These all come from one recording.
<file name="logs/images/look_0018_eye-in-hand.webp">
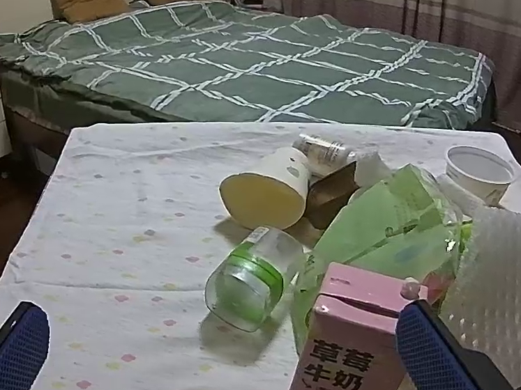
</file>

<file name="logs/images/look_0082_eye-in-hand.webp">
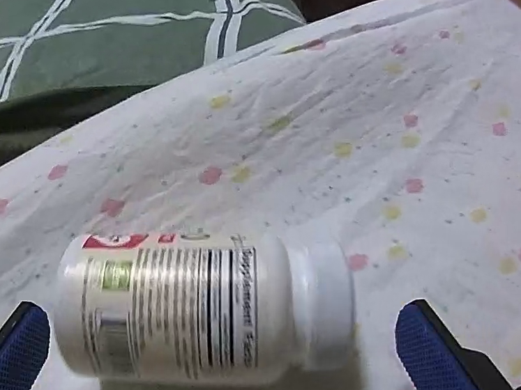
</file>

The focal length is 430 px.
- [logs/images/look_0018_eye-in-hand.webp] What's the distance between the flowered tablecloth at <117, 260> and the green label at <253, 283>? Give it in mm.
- Just about 146 mm.
